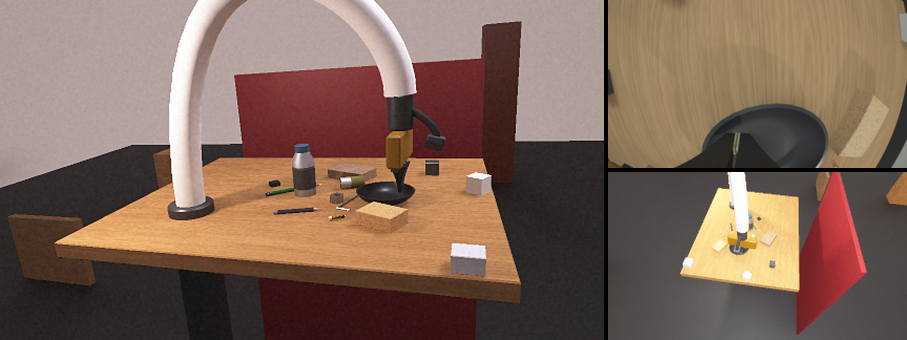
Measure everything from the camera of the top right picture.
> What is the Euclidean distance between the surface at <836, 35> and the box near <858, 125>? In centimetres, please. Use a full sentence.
The estimated distance from the box near <858, 125> to the surface at <836, 35> is 8.7 centimetres.
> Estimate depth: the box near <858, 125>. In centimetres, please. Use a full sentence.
The camera is separated from the box near <858, 125> by 9.4 centimetres.
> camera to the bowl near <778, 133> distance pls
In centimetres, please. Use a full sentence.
The z-distance from the camera to the bowl near <778, 133> is 11.0 centimetres.
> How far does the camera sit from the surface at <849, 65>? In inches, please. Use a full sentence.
Seen from the camera, the surface at <849, 65> lies at a depth of 4.2 inches.
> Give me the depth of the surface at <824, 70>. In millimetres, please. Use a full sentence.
The distance between the lens and the surface at <824, 70> is 104 millimetres.
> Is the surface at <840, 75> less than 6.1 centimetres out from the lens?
no
